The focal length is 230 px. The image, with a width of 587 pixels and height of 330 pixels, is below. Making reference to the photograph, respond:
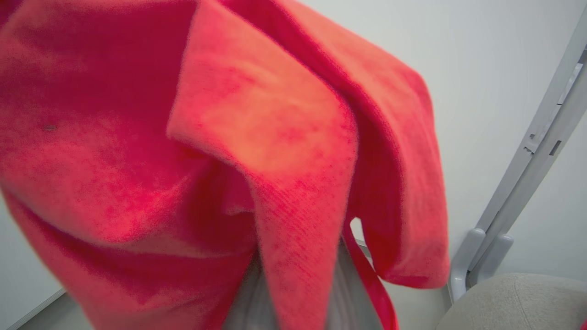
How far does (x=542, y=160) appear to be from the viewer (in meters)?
0.476

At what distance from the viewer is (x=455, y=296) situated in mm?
580

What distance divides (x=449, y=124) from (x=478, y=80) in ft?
0.343

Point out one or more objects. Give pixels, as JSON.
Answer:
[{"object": "red cloth", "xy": [206, 151]}]

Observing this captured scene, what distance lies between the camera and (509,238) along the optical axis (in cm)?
55.6

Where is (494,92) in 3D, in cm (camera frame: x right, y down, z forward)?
(42.7, -15.2, 46.2)

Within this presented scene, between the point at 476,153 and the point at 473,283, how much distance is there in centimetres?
37.4

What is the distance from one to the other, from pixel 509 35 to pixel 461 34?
0.086 metres

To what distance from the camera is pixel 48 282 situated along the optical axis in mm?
487

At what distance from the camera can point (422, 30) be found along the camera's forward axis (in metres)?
0.462

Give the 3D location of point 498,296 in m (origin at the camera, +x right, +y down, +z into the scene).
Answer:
(0.324, 0.208, 0.338)

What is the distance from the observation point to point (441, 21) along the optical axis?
44.5 cm

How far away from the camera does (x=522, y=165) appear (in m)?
0.496

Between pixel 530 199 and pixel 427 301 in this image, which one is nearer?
pixel 530 199

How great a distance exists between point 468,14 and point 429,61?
0.103 m

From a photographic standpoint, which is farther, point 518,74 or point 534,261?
point 534,261

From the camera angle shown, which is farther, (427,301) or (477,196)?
(427,301)

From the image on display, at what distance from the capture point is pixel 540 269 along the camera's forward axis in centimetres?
56.1
